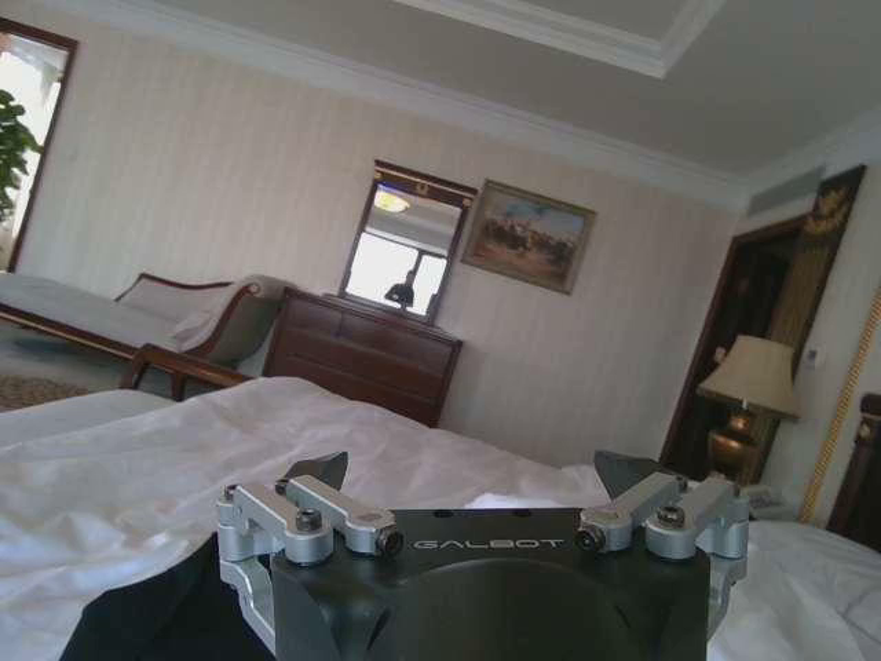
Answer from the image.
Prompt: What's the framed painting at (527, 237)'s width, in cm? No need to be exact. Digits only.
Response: 78

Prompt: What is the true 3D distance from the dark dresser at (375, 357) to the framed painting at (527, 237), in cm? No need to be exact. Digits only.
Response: 134

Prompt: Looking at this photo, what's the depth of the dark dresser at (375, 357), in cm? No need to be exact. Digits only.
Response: 331

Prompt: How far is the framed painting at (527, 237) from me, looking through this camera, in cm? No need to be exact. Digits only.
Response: 372

